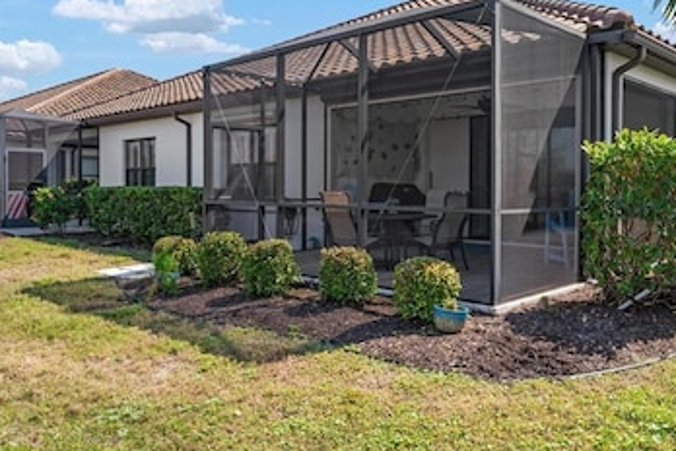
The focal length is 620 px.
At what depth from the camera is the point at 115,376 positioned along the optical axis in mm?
5174

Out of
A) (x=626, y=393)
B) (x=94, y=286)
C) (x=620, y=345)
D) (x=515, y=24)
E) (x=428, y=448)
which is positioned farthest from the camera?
(x=94, y=286)

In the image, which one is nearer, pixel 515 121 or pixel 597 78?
pixel 515 121

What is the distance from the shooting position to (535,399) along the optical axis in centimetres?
418

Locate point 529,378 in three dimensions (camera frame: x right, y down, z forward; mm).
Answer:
(1469, 1159, 4636)

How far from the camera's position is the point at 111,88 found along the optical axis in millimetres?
29966

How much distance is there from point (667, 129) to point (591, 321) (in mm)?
5593

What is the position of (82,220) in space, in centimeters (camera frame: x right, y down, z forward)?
(-676, -17, 1760)

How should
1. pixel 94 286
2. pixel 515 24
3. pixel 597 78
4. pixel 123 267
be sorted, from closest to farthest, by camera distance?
pixel 515 24
pixel 597 78
pixel 94 286
pixel 123 267

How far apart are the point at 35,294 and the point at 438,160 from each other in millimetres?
7495

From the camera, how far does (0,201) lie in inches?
698

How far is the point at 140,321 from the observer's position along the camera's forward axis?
6913 mm

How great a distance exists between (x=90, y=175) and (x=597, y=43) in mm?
15790

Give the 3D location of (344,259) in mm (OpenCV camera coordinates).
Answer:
(102, 371, 6976)

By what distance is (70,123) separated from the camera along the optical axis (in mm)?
18267

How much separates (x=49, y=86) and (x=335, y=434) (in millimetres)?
36805

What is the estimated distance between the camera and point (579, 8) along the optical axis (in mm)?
8969

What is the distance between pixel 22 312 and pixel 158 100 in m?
9.89

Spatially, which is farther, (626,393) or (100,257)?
(100,257)

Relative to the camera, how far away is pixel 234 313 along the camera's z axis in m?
6.99

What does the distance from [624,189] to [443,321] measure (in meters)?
2.44

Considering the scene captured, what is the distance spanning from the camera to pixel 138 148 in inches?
665

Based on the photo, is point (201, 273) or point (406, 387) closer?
point (406, 387)
